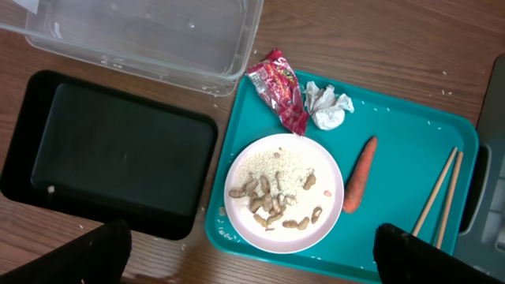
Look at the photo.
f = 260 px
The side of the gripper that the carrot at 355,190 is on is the right.
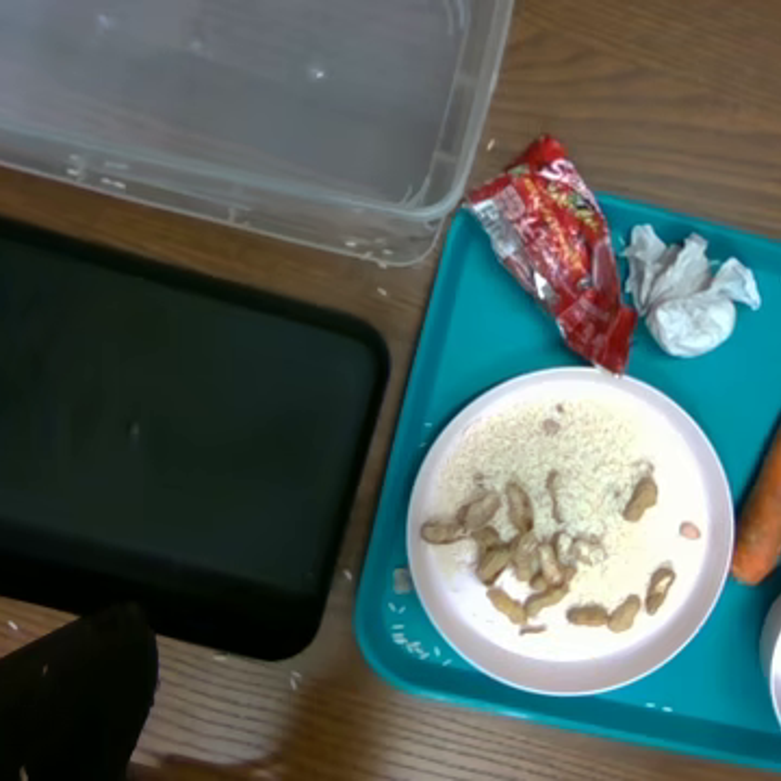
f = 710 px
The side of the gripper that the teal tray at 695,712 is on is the right.
